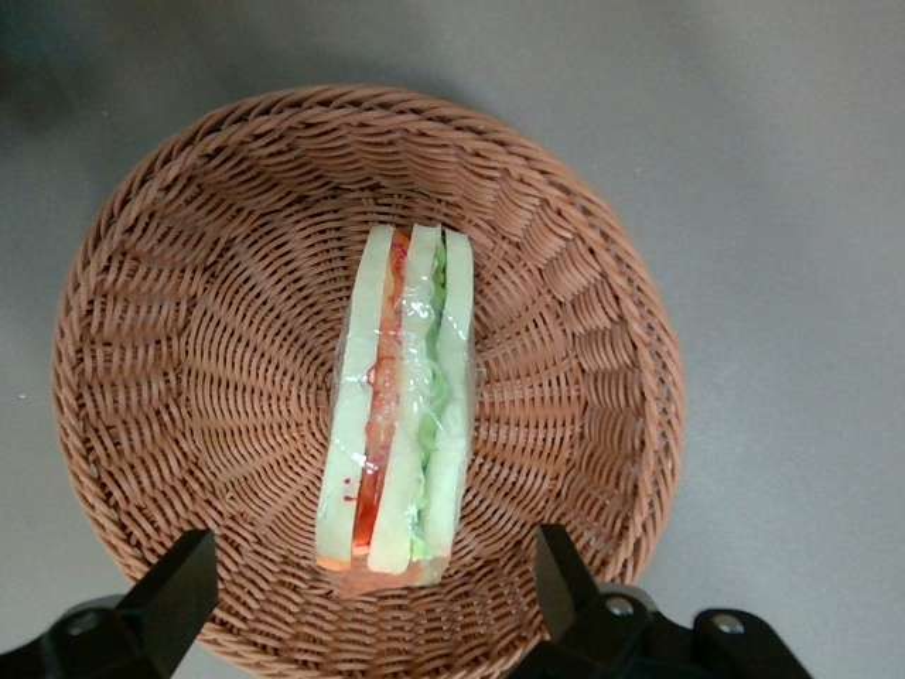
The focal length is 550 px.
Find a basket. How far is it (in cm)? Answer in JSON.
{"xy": [156, 324], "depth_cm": 28.3}
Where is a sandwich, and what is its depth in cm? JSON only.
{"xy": [403, 403], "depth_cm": 20.1}
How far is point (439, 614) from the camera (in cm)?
29.4
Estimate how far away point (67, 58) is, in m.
0.28
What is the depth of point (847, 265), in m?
0.27
